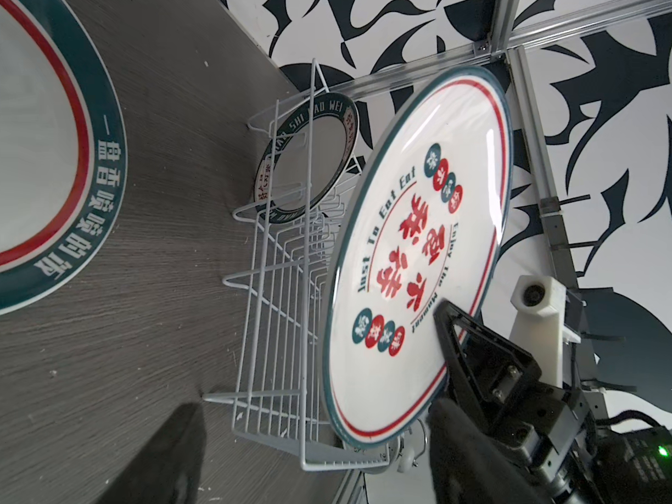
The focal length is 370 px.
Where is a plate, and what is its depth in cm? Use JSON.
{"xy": [429, 209], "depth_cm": 21.6}
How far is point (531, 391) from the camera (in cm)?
26.5
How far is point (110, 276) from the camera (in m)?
0.277
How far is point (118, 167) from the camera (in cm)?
26.4
